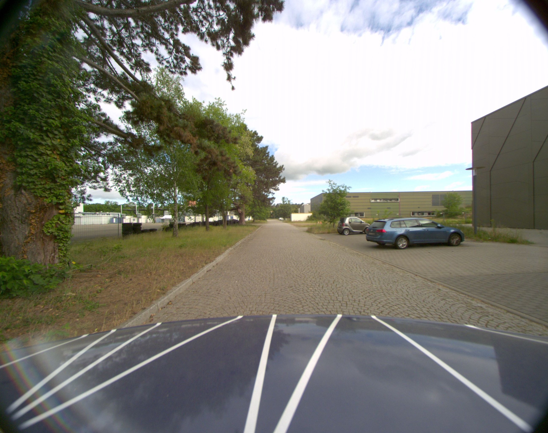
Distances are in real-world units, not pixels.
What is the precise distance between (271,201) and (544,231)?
32.6 metres

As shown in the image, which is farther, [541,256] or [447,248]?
[447,248]

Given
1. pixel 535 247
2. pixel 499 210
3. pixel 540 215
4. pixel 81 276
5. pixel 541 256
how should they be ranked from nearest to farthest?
pixel 81 276 < pixel 541 256 < pixel 535 247 < pixel 540 215 < pixel 499 210

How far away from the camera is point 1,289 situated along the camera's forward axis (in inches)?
109

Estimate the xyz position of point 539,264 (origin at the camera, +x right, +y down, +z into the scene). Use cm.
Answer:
(837, 145, 609)

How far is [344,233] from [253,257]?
1064 cm

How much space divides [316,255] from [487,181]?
19.4 metres

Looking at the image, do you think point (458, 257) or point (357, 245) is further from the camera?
point (357, 245)

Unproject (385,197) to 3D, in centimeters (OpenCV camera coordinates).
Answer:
(4117, -779, 7175)

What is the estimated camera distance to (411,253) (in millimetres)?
8512

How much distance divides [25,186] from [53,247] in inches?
44.0

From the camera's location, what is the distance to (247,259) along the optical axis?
26.5 ft

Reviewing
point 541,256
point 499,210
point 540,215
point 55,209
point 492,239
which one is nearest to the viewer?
point 55,209

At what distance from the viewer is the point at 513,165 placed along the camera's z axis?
15059mm

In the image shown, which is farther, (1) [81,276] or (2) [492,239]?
(2) [492,239]

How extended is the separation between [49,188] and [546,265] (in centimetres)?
1288

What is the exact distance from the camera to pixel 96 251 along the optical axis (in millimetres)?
7686

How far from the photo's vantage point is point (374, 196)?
71955mm

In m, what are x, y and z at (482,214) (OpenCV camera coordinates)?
(18.72, -0.36, 17.36)

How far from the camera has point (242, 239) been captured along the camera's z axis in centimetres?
1433

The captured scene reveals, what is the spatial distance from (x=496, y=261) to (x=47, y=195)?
12333 mm

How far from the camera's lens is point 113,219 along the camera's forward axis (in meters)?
14.3

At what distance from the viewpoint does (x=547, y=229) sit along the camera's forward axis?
13274mm
